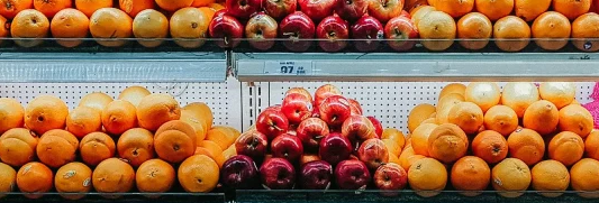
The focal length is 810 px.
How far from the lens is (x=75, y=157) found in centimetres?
215

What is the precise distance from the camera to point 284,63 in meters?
2.01

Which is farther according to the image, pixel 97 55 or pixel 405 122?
pixel 405 122

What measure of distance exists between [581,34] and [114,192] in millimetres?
1265

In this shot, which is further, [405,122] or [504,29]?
[405,122]

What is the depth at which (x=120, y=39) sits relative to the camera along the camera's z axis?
6.71 feet

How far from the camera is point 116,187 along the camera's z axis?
209 centimetres

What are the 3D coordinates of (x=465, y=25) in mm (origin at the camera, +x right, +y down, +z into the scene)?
(422, -194, 2073)

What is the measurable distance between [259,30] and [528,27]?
2.28 feet

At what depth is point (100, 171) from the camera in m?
2.08

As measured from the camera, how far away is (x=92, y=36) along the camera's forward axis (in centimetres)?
208

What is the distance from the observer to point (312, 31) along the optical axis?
6.80 ft

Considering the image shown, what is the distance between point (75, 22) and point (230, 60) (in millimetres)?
408

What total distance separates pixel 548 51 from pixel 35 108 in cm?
135

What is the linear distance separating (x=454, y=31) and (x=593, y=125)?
0.52m

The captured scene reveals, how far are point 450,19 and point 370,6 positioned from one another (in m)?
0.22

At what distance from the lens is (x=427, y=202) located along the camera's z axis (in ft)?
6.92

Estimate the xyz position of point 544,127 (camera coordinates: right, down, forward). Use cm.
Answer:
(65, 7, 215)

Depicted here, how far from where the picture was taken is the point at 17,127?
218 centimetres

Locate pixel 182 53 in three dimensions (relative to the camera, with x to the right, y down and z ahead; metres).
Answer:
(-0.30, -0.12, 2.04)
